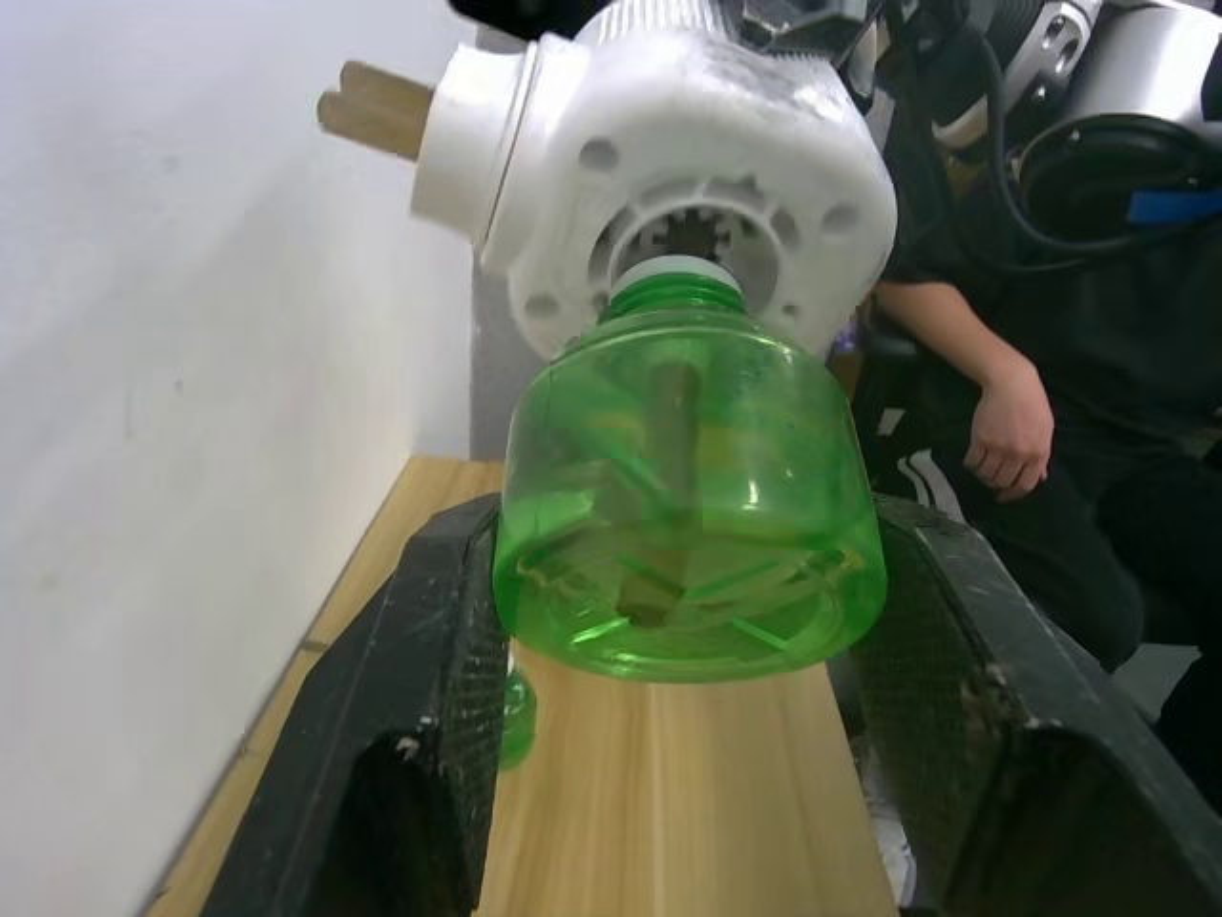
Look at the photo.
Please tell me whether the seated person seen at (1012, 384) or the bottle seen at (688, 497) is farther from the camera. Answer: The seated person
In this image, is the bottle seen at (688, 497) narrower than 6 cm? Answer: Yep
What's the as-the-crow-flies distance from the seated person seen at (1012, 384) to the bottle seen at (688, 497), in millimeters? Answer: 938 mm
